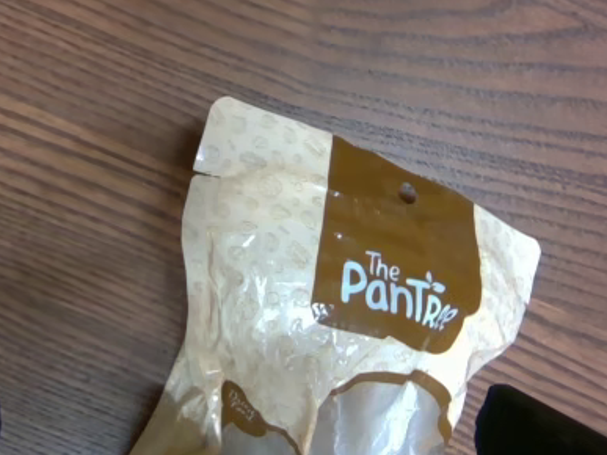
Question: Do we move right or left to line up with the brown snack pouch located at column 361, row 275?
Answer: For the brown snack pouch located at column 361, row 275, it's right.

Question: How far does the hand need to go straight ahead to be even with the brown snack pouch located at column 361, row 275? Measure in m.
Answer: 0.065 m in the pointing direction.

